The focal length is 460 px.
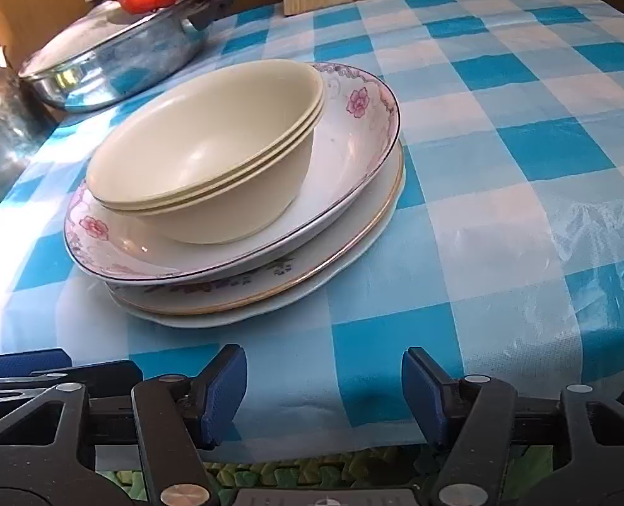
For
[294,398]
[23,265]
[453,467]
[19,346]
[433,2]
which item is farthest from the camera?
[433,2]

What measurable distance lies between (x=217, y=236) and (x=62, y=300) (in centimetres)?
13.4

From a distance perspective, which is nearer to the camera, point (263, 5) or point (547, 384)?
point (547, 384)

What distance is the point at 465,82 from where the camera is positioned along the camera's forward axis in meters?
0.32

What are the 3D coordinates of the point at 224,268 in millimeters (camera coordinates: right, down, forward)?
(-32, 6, 174)

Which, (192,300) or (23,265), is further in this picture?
(23,265)

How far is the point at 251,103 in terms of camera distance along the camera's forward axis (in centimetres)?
23.6

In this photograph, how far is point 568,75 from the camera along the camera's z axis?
0.960 ft

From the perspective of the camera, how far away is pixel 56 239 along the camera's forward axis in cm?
31.4

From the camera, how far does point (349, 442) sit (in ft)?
0.71

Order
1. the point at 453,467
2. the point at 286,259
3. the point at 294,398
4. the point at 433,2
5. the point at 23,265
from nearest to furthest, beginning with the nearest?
the point at 453,467, the point at 286,259, the point at 294,398, the point at 23,265, the point at 433,2

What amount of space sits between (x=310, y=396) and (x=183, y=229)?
93mm

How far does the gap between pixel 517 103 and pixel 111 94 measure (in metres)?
0.41

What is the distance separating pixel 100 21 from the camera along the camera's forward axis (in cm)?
43.8

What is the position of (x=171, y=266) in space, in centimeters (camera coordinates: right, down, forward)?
(-6.5, 0.6, 21.3)

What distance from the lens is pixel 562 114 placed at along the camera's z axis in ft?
0.85

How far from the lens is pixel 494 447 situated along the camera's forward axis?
2.65 inches

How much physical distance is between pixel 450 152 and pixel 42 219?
0.32 meters

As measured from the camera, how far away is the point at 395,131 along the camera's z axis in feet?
0.64

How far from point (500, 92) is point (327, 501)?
12.05 inches

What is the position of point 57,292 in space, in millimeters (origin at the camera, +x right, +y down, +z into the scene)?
(-162, 25, 269)

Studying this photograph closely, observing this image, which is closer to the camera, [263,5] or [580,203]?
[580,203]

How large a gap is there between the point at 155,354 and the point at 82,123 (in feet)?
1.23
